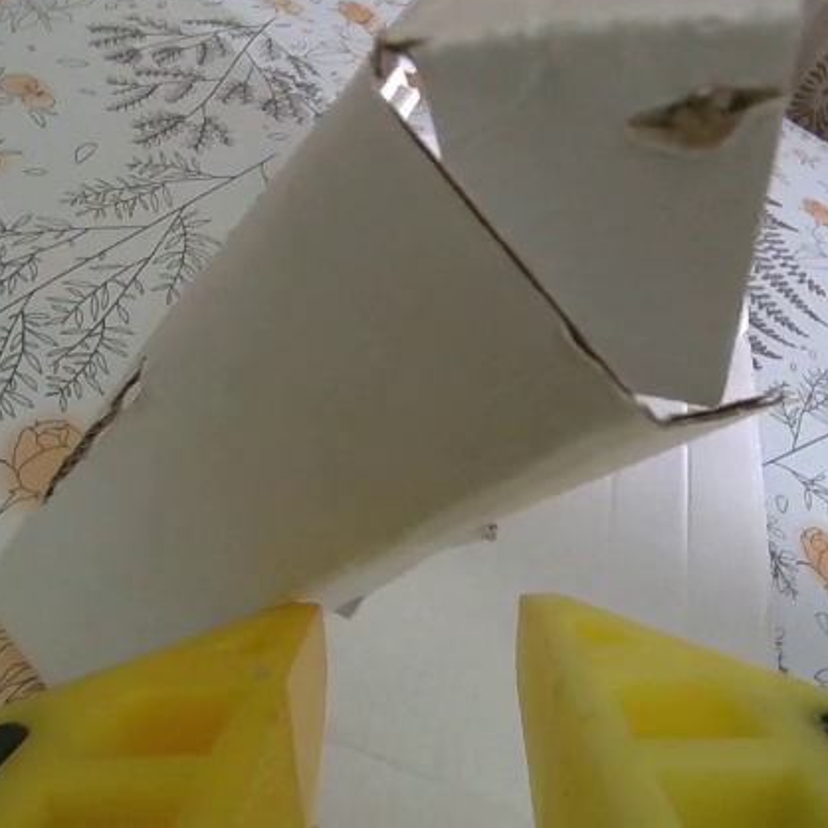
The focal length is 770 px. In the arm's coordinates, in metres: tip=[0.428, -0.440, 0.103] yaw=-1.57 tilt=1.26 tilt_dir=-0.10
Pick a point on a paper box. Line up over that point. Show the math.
Paper box: pixel (409, 353)
Going straight down, the gripper lands at: (423, 636)
Gap right in the picture ~ -0.014 m
Gap up in the picture ~ 0.005 m
Picture right, in the arm's axes = (cos(yaw), sin(yaw)) = (cos(-1.57), sin(-1.57)) = (0.001, -1.000)
Picture up, in the arm's axes = (-sin(yaw), cos(yaw)) = (1.000, 0.001)
Move = gap right * picture right + gap up * picture up = -0.014 * (0.001, -1.000) + 0.005 * (1.000, 0.001) = (0.005, 0.014) m
Target = tip + move = (0.428, -0.440) + (0.005, 0.014) = (0.433, -0.426) m
Length of the move = sqrt(0.005**2 + 0.014**2) = 0.015 m
Lined up already (within 0.02 m)? 0.015 < 0.02, so yes
